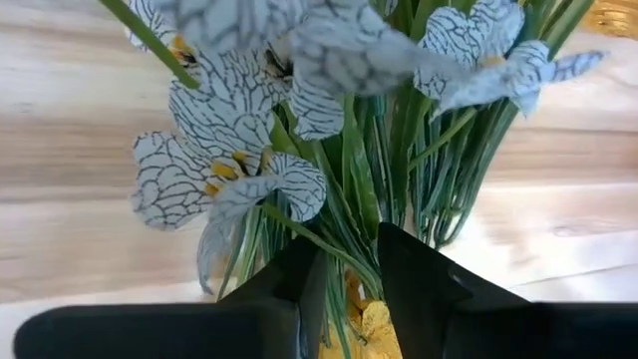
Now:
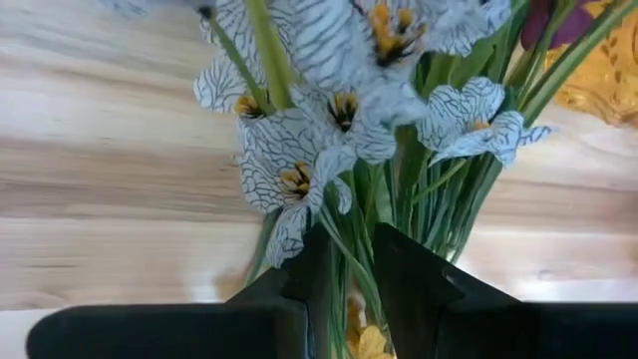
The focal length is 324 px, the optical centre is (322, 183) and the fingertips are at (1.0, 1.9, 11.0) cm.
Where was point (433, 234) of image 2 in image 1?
[433, 196]
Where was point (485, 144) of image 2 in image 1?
[505, 85]
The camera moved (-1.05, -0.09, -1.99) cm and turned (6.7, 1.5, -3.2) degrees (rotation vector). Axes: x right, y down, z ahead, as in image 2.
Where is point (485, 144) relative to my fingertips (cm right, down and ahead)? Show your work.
Match in image 1: (505, 85)
Lens distortion: small
With the camera's turn undone = (505, 85) rotated by (-6.7, -1.5, 3.2) degrees = (493, 136)
Parallax in x = 493 - 485 = 8 px, too small to triangulate
Estimated depth ≈ 11.2 cm
Right of the camera = (x - centre x) × depth / focal length = (485 - 322) × 11.2 / 324 = 5.6 cm
Down from the camera = (y - centre y) × depth / focal length = (144 - 183) × 11.2 / 324 = -1.3 cm
From the fingertips = (right, down, depth) - fingertips = (5.6, -1.3, 11.2) - (1.0, 1.9, 11.0) = (4.6, -3.2, 0.2) cm
Would closing now pinch that exact spot? no
